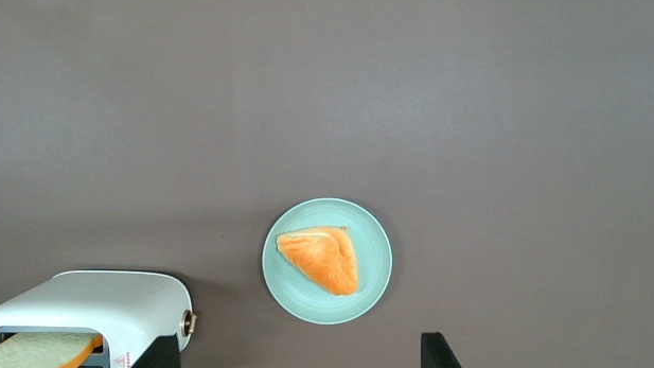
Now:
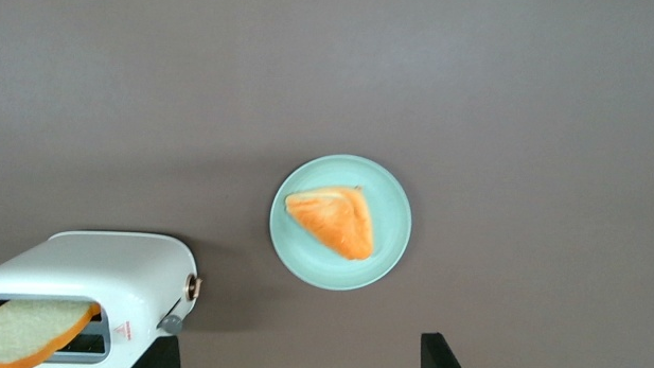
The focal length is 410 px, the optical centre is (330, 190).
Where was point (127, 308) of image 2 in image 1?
[128, 339]
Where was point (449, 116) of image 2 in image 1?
[424, 162]
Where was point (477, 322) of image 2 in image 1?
[458, 355]
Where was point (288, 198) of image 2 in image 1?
[279, 238]
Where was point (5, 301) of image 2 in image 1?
[12, 334]
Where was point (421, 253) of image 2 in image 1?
[403, 289]
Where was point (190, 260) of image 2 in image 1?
[186, 297]
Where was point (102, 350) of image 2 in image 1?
out of view
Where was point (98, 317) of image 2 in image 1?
[99, 349]
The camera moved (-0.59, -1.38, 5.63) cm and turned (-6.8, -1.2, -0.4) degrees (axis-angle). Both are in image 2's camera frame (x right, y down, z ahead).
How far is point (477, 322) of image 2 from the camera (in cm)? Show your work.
In image 1: (458, 355)
Lens distortion: small
Corrected for the turn = (458, 355) rotated by (6.8, 1.2, 0.4) degrees = (461, 303)
Shift in y = 303 - 322 = -19 px
Pixels from centre = 303 - 190 = 113 px
Depth = (focal length * move down - pixels from centre * move ahead) / shift = (410 * (-1.38) - 113 * 5.63) / (-19) = (-565.8 - 636.19) / (-19) = -1201.99 / (-19) = 63.3 cm
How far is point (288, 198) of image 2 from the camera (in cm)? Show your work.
In image 1: (279, 238)
Lens distortion: small
Corrected for the turn = (279, 238) rotated by (6.8, 1.2, 0.4) degrees = (288, 189)
Shift in y = 189 - 198 = -9 px, too small to triangulate
Depth ~ 58.4 cm
